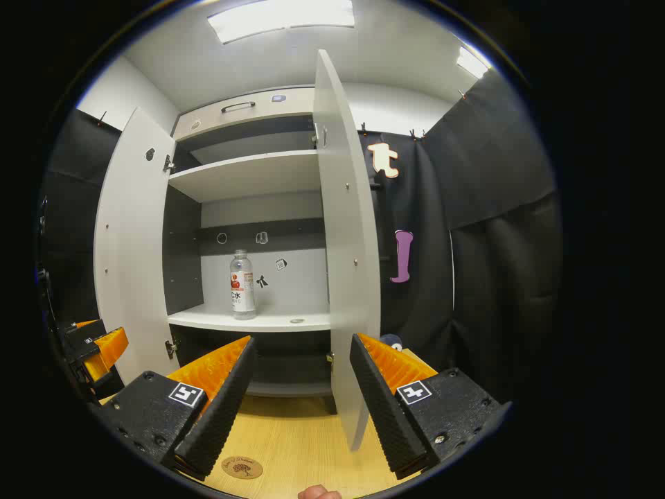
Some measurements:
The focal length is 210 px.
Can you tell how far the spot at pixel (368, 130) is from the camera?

1072 millimeters

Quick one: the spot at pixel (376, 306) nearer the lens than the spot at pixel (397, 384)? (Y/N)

N

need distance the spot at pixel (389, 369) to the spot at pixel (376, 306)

90 millimeters

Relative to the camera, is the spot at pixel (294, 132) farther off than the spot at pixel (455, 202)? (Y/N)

N

